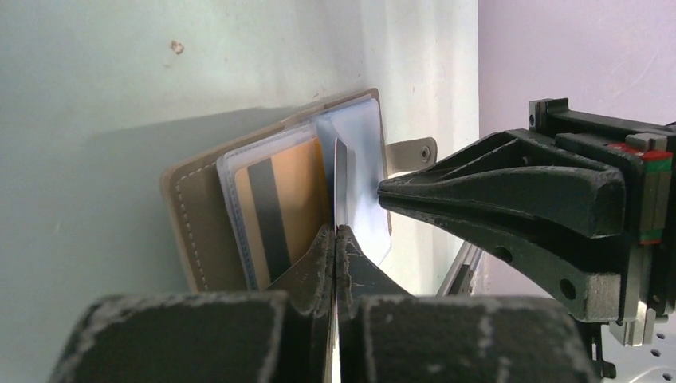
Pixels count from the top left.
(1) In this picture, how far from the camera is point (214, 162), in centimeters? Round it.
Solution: Around 11 centimeters
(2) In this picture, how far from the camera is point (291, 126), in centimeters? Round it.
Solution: Around 15 centimeters
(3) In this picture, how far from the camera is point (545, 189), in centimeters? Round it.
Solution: Around 13 centimeters
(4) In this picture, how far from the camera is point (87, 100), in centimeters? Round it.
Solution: Around 9 centimeters
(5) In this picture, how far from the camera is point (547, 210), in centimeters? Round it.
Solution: Around 13 centimeters
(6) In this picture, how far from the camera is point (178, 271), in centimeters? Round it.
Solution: Around 11 centimeters
